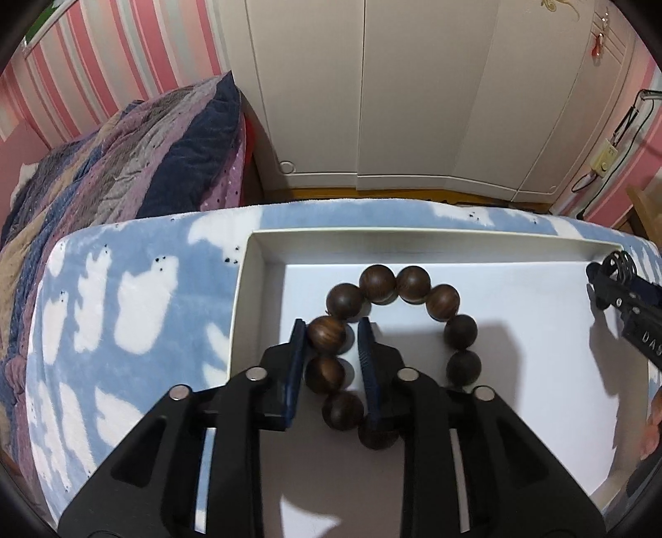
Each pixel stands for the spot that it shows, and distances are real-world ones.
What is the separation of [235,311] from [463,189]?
3.872 feet

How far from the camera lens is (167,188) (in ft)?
1.530

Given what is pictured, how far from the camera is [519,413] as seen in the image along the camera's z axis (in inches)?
4.06

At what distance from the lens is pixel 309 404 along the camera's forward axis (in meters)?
0.114

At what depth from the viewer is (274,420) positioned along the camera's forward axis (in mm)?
63

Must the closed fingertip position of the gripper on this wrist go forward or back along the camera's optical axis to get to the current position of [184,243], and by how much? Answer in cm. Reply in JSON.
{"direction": "forward", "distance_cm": 2.4}

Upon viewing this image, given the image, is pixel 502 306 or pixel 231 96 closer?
pixel 502 306

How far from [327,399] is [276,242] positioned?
8.0cm

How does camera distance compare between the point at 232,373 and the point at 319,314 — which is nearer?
the point at 232,373

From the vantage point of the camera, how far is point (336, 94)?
0.684 m

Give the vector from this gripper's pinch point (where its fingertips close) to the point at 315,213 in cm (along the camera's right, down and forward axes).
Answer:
(-1.0, -6.8, 3.8)

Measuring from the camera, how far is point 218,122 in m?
0.592

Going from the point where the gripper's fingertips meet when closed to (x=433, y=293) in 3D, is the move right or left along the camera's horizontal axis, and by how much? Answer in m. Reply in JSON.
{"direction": "right", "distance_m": 0.054}

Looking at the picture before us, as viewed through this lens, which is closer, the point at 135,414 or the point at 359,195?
the point at 135,414

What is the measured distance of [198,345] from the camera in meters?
0.125

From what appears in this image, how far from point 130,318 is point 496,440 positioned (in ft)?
0.645

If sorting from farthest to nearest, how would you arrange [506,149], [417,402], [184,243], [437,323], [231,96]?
[506,149], [231,96], [184,243], [437,323], [417,402]

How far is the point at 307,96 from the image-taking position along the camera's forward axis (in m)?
0.687

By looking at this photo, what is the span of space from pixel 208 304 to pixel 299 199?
1.031 m

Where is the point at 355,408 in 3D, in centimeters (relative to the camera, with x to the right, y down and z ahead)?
(1.1, 6.4, 10.0)

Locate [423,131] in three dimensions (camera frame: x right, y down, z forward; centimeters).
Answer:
(33.4, -47.6, 79.2)

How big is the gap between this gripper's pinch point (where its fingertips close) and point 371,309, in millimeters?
25

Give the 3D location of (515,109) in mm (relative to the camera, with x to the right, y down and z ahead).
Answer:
(675, -562, 619)

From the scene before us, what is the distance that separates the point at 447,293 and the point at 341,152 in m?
0.887

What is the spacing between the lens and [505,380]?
4.50 inches

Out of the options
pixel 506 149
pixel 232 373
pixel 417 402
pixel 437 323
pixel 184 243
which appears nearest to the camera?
pixel 417 402

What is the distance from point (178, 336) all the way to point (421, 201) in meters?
0.185
